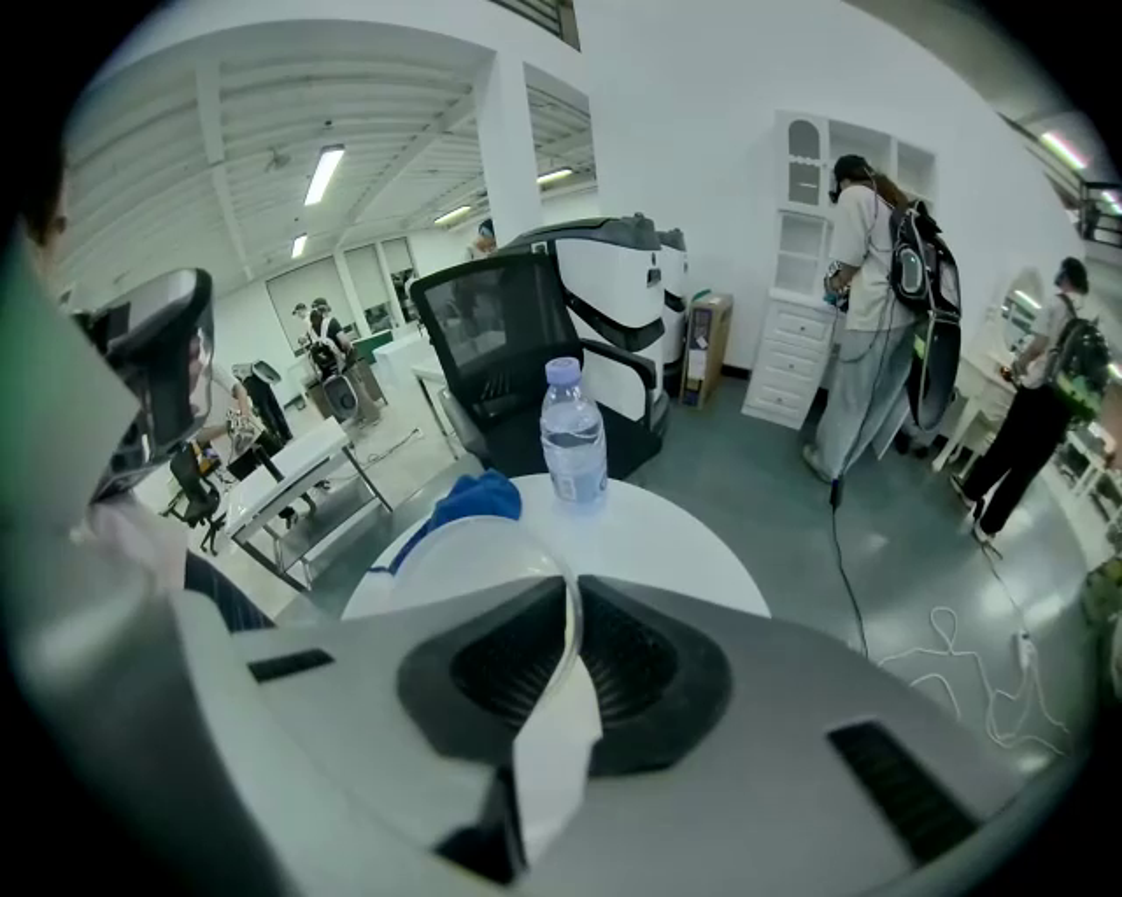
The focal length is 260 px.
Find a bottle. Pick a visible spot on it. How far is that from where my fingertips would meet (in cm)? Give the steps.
Where the fingertips would meet: at (555, 568), depth ≈ 10.7 cm
Bottle: at (574, 447), depth ≈ 26.1 cm
Ahead = object depth − fingertip depth = 26.1 − 10.7 = 15.4 cm
Right of the fingertips ≈ 0.9 cm
Down from the fingertips ≈ -5.0 cm
Straight-line distance = √(ahead² + right² + down²) = √(15.4² + 0.9² + (-5.0)²) = 16.2 cm
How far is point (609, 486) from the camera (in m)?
0.365
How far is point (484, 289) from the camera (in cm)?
74.3
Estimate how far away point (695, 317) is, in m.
1.281
